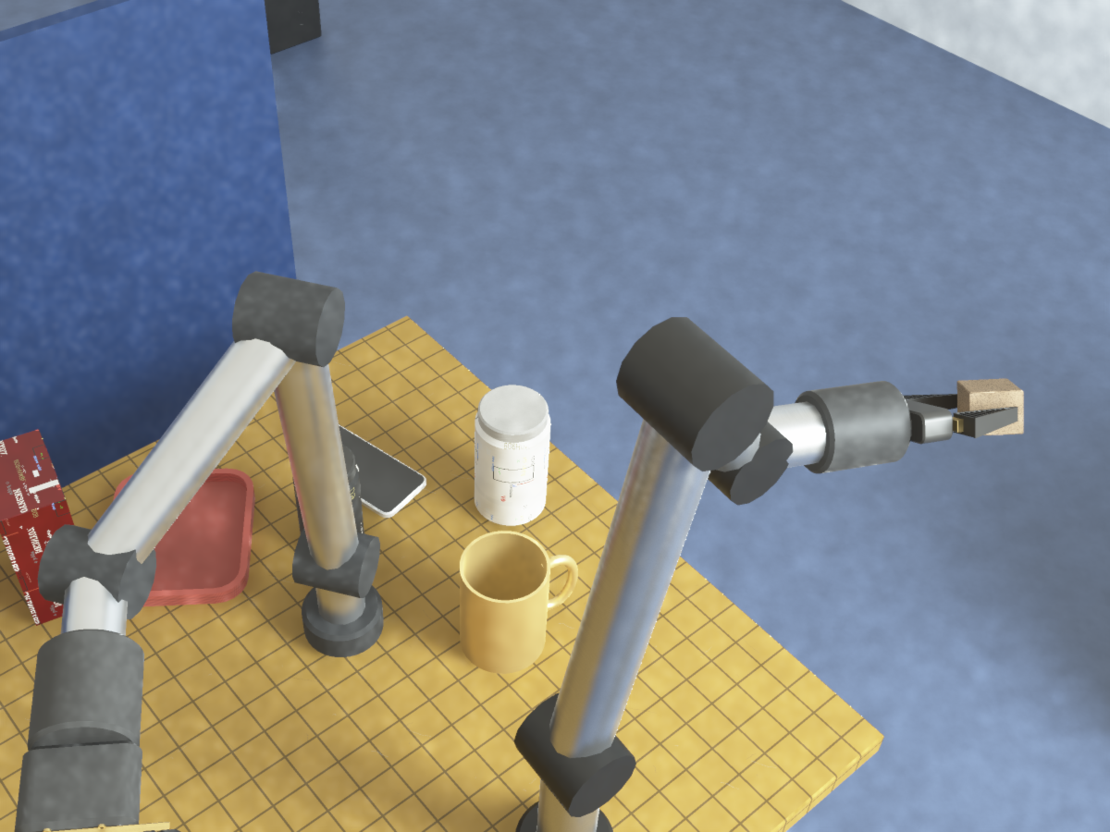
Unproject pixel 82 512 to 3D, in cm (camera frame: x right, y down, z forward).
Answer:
(-49.7, 10.2, 141.2)

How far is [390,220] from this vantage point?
9.164 ft

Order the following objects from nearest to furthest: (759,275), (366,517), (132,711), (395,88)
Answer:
(132,711)
(366,517)
(759,275)
(395,88)

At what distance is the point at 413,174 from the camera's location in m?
2.910

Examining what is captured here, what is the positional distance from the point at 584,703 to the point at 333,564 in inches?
13.33

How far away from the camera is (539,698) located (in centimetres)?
128.1

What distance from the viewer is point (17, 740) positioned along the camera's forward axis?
122.4 cm

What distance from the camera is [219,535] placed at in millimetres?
1396

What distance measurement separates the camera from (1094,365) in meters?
2.583

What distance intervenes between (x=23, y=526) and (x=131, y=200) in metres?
0.554

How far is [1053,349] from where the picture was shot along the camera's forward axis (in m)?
2.609

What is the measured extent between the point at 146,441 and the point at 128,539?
36.95 inches

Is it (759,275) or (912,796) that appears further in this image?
(759,275)

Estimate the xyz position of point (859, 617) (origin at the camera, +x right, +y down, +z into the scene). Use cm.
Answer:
(48.5, 32.2, 213.7)

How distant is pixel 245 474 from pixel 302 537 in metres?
0.236

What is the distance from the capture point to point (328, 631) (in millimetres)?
1280

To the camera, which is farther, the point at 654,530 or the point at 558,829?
the point at 558,829
